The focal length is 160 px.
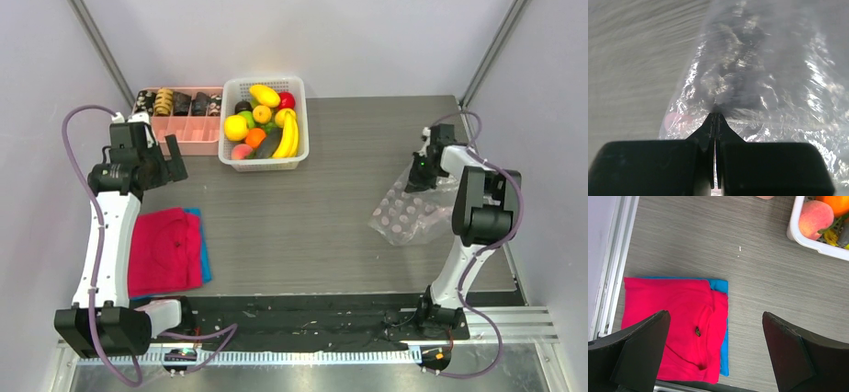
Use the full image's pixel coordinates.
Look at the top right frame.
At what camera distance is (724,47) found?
12.0 centimetres

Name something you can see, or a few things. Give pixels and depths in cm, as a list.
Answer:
- zip-top bag (759, 81): 12.8 cm

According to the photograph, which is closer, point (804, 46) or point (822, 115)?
point (804, 46)

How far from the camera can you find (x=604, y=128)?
20.7 cm

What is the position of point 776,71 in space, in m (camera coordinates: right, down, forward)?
(0.043, -0.020, 0.121)

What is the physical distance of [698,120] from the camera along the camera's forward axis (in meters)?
0.15

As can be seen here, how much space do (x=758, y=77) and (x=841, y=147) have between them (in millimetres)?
96

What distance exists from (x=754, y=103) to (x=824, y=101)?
5.3 centimetres

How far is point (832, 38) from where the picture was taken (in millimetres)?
101

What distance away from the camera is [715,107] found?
14.3cm

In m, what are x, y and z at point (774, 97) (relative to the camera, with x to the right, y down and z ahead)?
(0.046, -0.001, 0.131)

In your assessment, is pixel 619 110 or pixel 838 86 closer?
pixel 838 86

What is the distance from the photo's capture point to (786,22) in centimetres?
10.2

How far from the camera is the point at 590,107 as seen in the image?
19.1 cm

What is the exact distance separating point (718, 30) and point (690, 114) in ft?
0.27

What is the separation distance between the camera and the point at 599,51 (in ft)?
0.48

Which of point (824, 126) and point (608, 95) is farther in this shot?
point (608, 95)

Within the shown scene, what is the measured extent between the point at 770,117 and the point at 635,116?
147 mm
